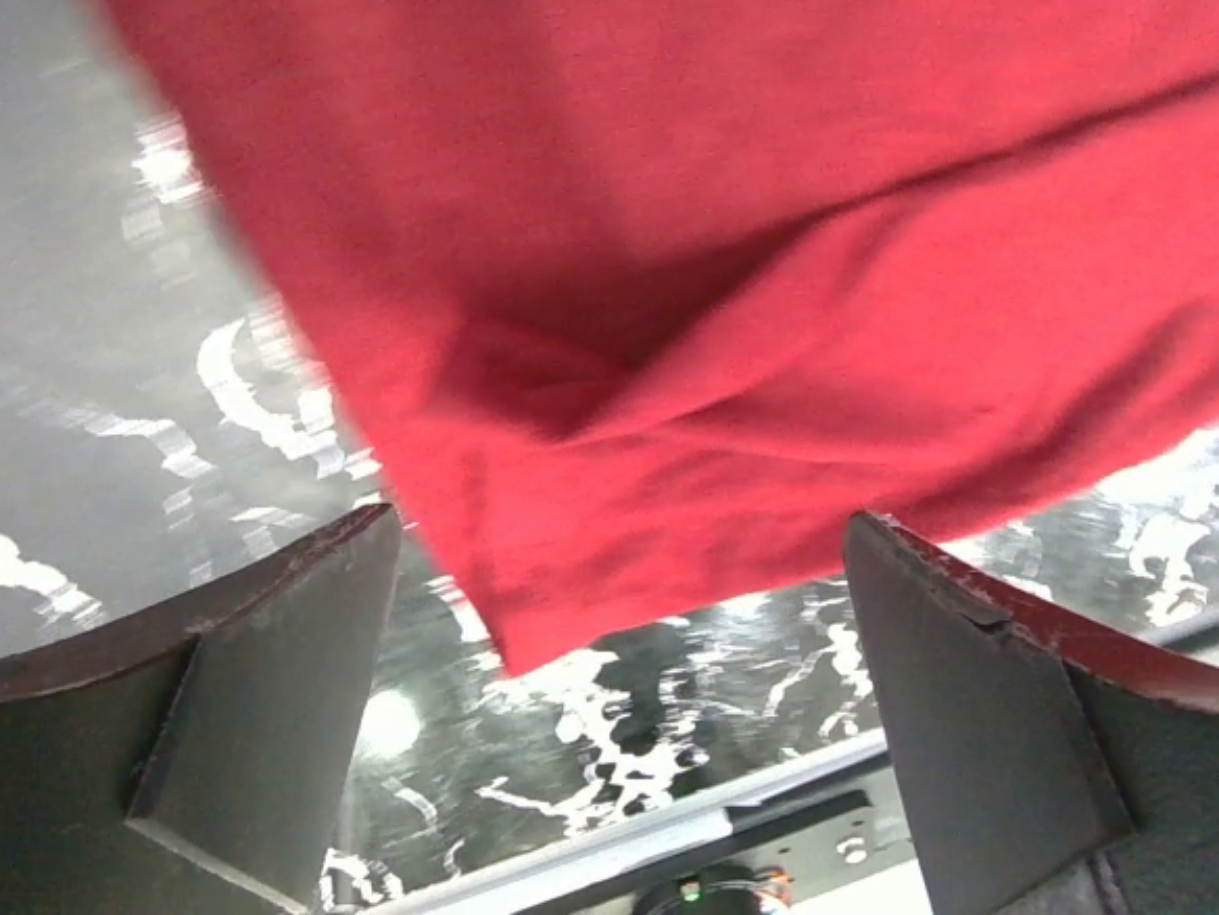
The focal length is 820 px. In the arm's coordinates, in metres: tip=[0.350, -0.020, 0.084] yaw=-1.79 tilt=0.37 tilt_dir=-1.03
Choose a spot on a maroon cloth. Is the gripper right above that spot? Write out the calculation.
Maroon cloth: at (691, 237)
Going straight down, the gripper lands at: (554, 356)
Gap right in the image ≈ 0.037 m
Gap up in the image ≈ 0.024 m
Image right, in the arm's axes = (cos(yaw), sin(yaw)) = (cos(-1.79), sin(-1.79)) = (-0.217, -0.976)
Image up, in the arm's axes = (-sin(yaw), cos(yaw)) = (0.976, -0.217)
Move = gap right × image right + gap up × image up = 0.037 × (-0.217, -0.976) + 0.024 × (0.976, -0.217) = (0.015, -0.041) m
Goal = tip + move = (0.350, -0.020) + (0.015, -0.041) = (0.365, -0.061) m
Length of the move = √(0.015² + (-0.041)²) = 0.044 m
Lined up (within 0.02 m)? 0.044 ≥ 0.02, so no
